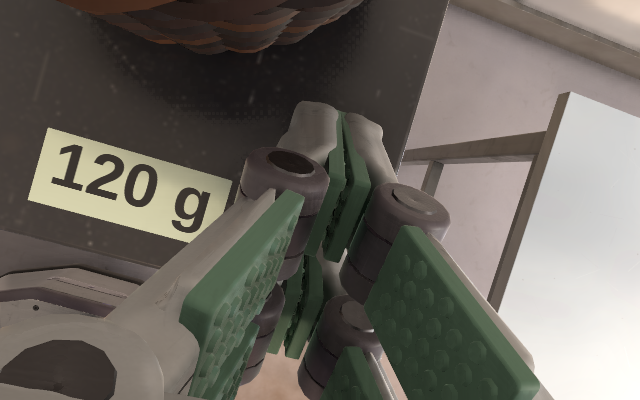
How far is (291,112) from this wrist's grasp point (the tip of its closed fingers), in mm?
46

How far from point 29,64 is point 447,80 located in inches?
38.79

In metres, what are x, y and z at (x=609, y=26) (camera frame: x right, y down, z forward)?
(0.575, -0.344, 0.932)

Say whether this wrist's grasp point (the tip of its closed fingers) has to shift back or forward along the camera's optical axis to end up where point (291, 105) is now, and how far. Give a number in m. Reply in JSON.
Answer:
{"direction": "forward", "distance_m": 0.030}

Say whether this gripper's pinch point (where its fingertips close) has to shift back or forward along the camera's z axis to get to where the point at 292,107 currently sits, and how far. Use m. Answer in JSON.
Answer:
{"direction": "forward", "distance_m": 0.030}

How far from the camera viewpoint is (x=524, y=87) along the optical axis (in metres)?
1.058

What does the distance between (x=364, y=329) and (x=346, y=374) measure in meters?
0.010

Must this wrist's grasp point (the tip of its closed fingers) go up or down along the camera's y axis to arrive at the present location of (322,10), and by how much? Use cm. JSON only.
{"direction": "up", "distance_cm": 4.0}

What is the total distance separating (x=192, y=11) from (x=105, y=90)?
99 mm

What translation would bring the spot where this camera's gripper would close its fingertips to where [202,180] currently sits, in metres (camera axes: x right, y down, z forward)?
(-0.037, -0.010, 0.028)

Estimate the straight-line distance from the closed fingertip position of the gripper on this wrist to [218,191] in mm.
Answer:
43

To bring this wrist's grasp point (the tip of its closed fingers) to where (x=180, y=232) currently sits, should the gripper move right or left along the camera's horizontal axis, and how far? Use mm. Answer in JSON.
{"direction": "left", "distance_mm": 45}

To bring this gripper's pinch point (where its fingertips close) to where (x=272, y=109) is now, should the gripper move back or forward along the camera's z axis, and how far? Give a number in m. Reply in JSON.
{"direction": "forward", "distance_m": 0.030}

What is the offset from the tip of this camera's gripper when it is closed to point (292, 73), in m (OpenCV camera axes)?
(-0.007, -0.046, 0.030)

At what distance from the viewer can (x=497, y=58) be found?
104.5cm

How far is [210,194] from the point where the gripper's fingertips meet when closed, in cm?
4.5

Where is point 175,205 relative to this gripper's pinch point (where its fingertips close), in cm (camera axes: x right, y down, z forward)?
(-4.6, -0.1, 2.7)

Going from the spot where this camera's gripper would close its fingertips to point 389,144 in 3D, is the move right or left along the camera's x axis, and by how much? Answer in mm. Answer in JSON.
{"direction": "right", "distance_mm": 26}

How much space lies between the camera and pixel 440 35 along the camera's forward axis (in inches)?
40.33

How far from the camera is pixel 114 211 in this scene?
0.503ft
